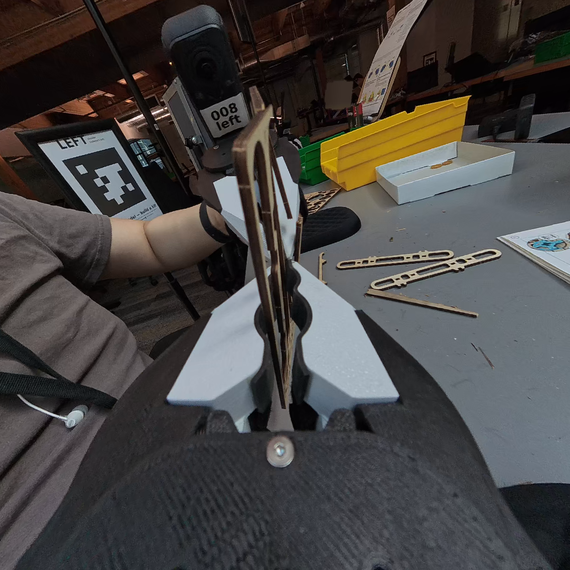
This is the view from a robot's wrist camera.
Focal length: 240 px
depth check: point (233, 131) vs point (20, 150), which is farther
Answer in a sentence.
My answer is point (20, 150).
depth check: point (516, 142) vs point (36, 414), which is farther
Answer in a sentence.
My answer is point (516, 142).
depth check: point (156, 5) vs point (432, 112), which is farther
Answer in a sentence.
My answer is point (156, 5).
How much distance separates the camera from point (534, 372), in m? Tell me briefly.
Roughly 0.151 m from the viewpoint.
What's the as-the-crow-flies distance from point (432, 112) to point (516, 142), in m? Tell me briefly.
Estimated: 0.174 m.
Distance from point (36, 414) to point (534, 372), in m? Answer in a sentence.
I get 0.369 m.
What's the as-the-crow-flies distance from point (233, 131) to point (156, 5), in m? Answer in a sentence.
I get 5.485 m.
